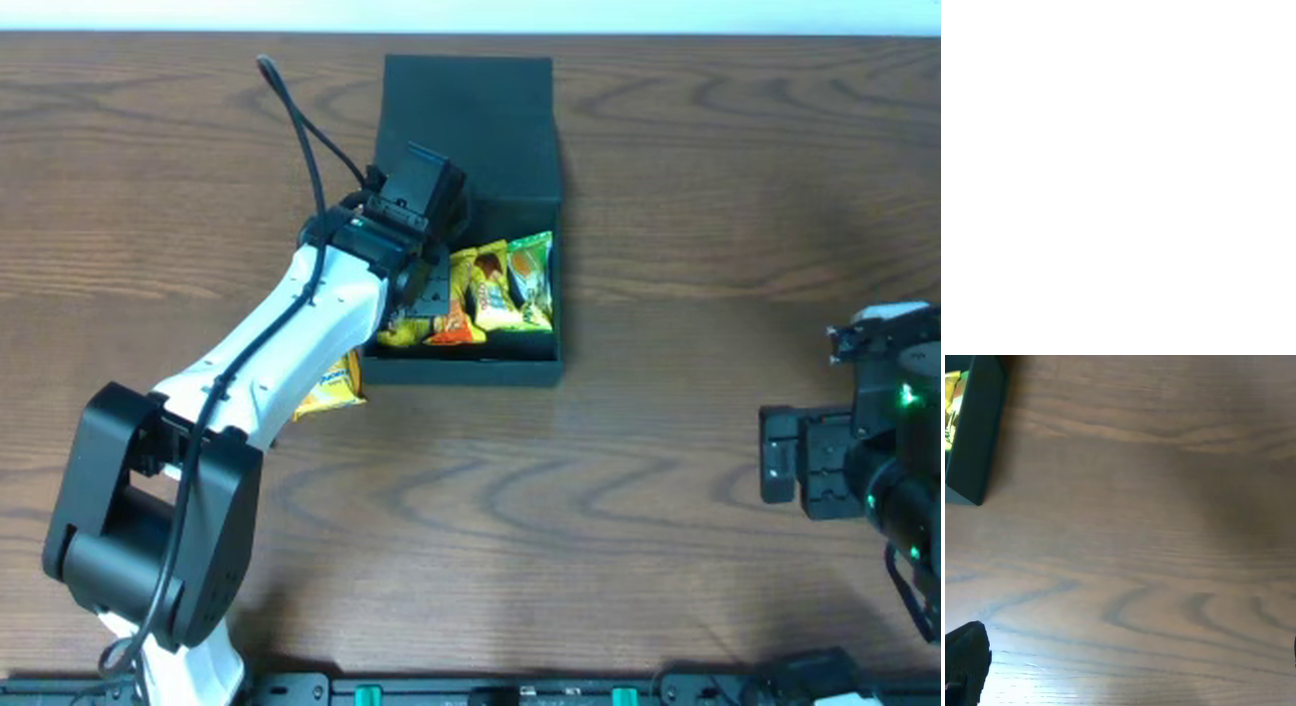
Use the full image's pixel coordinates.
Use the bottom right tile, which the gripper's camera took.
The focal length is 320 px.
the container at pixel [975, 433] in-plane fingertip correction - left: 175 millimetres, up: 25 millimetres
the container at pixel [975, 433] forward distance from tips along the tool axis - 275 millimetres
